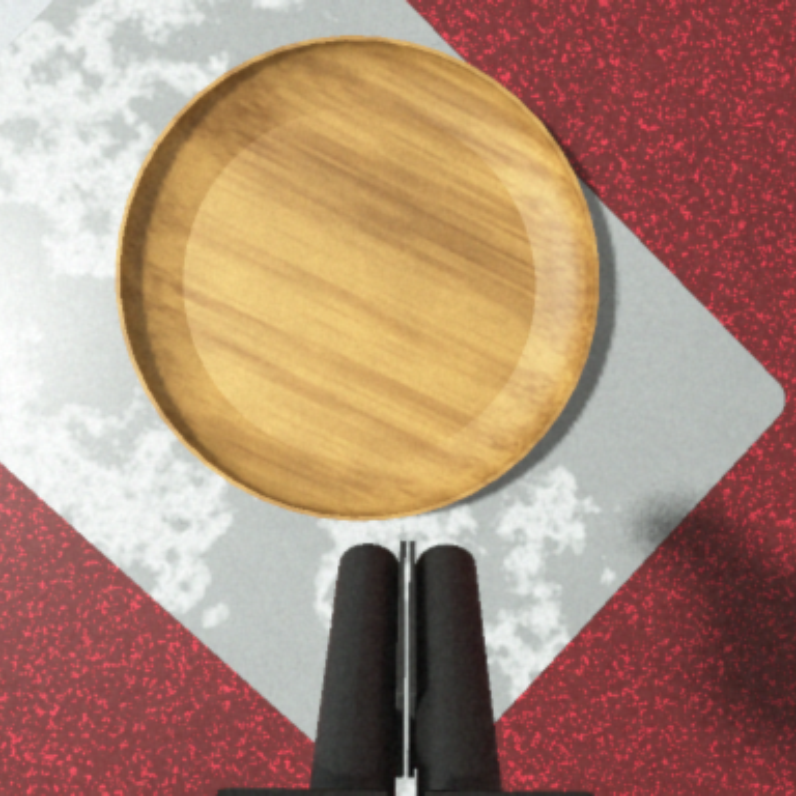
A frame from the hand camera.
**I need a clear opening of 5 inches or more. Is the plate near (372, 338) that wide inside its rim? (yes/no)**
Yes.

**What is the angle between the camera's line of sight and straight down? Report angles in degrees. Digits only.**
5

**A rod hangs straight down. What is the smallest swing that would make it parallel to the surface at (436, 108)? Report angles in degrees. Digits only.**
68

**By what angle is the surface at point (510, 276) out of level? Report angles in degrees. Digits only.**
0

